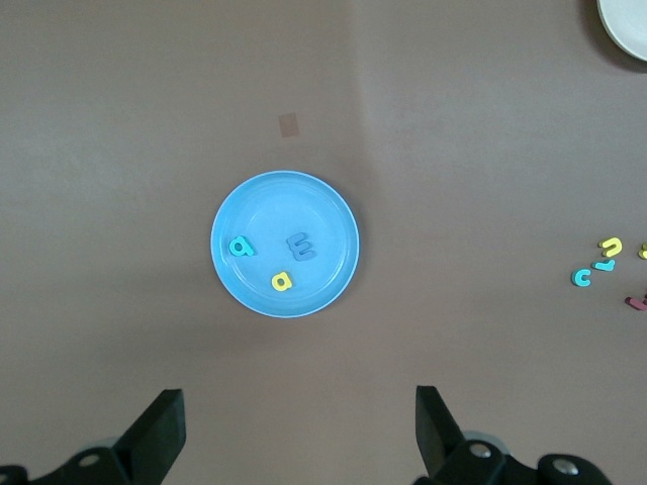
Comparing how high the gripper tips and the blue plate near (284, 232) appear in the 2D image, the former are lower.
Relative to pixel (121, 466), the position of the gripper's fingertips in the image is higher.
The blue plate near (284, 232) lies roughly 15.2 inches from the fingertips.
